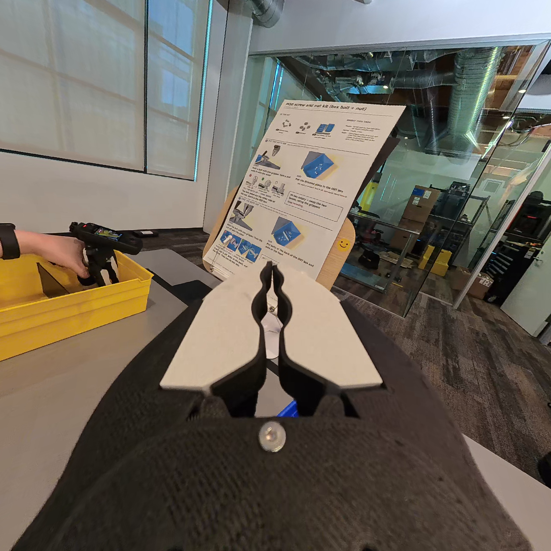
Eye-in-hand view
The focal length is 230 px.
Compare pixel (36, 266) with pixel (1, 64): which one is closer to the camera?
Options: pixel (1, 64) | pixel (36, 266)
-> pixel (36, 266)
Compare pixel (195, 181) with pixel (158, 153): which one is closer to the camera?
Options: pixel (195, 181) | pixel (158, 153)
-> pixel (158, 153)
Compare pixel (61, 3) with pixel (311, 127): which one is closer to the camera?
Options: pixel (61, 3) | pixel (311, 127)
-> pixel (311, 127)
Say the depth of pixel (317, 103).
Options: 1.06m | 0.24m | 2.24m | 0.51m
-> 0.51m
